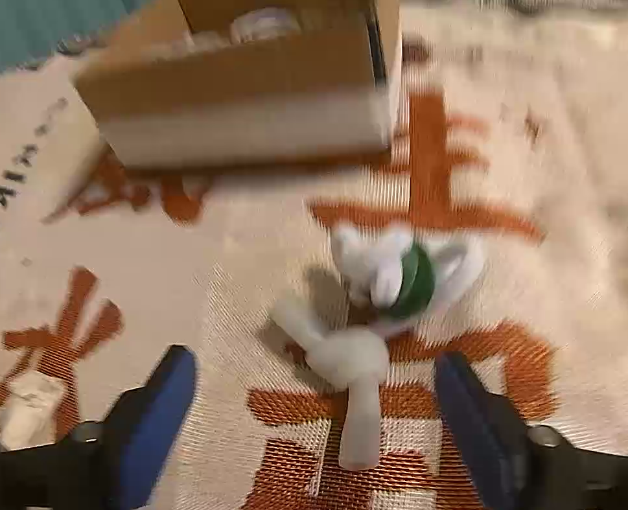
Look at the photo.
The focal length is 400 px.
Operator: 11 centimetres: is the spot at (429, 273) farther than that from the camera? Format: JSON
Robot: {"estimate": true}
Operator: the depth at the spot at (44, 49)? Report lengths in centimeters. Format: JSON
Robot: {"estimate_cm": 94.7}
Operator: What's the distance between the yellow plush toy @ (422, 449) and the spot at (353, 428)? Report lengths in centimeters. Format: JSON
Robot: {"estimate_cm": null}
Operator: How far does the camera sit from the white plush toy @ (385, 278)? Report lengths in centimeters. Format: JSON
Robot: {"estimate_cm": 14.8}
